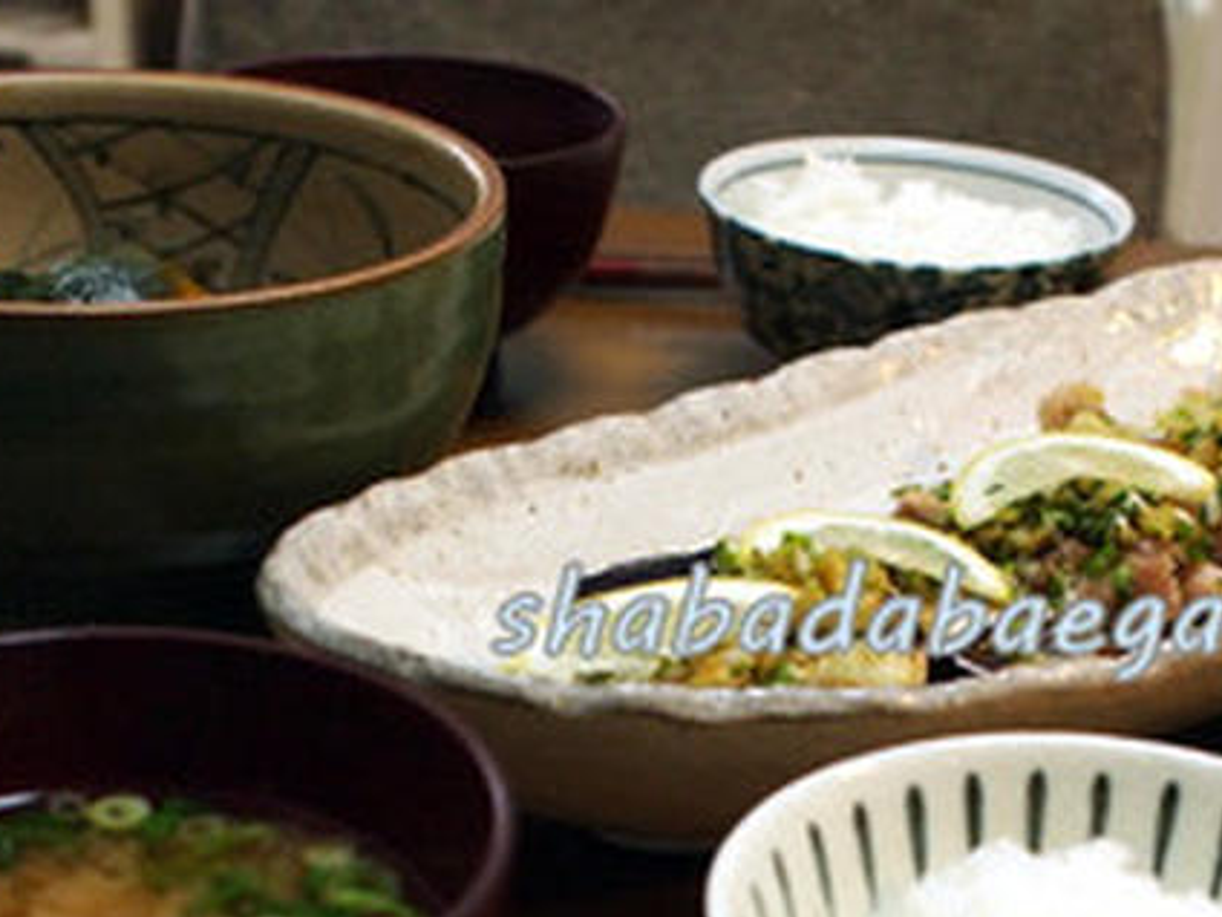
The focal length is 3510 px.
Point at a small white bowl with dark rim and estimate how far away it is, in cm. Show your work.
Location: (894, 286)
Edge pixels: (716, 252), (1131, 223)
Apparent size = √((1131 − 716)² + (252 − 223)²) = 416 px
Physical size ≈ 9.9 cm
Distance = focal length × physical size / apparent size = 3510 × 9.9 / 416 = 83.5 cm
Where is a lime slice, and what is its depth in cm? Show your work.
Location: (1073, 465)
Edge pixels: (958, 477), (1203, 468)
Apparent size = √((1203 − 958)² + (477 − 468)²) = 245 px
Physical size ≈ 5.1 cm
Distance = focal length × physical size / apparent size = 3510 × 5.1 / 245 = 73.1 cm
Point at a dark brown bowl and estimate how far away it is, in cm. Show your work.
Location: (520, 136)
Edge pixels: (269, 59), (600, 223)
Apparent size = √((600 − 269)² + (223 − 59)²) = 369 px
Physical size ≈ 9.0 cm
Distance = focal length × physical size / apparent size = 3510 × 9.0 / 369 = 85.6 cm
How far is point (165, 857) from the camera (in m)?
0.582
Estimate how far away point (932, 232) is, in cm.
88.3
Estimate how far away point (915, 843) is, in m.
0.613
